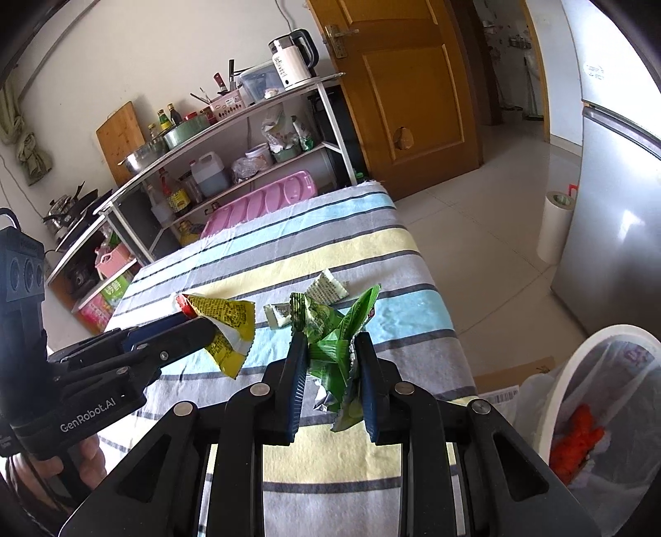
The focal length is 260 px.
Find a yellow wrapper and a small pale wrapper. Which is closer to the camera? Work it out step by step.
Yellow wrapper: at (229, 331), depth ≈ 15.2 cm
Small pale wrapper: at (279, 314), depth ≈ 23.7 cm
Comparison: 15.2 < 23.7
Closer: yellow wrapper
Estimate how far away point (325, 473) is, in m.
0.132
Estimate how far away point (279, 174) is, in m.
1.247
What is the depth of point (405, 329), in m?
0.195
